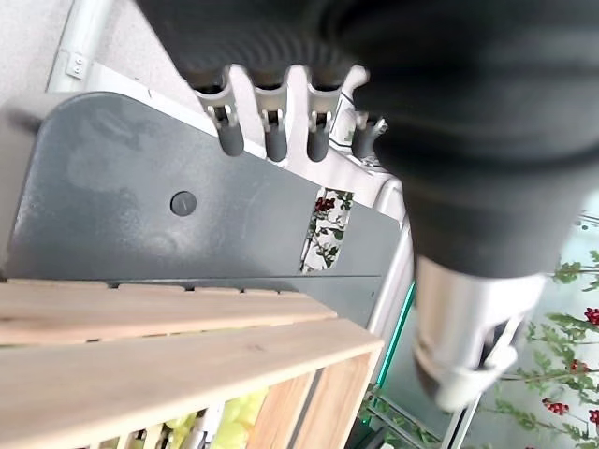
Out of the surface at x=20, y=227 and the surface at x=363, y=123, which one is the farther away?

the surface at x=20, y=227

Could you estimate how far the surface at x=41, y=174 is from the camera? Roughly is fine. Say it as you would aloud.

one hundred eighty-three millimetres

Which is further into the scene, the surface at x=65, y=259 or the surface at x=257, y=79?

the surface at x=65, y=259

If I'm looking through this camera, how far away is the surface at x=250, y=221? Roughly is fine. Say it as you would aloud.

three hundred twenty-eight millimetres

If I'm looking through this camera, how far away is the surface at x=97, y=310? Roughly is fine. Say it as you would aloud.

one hundred eighty-nine millimetres

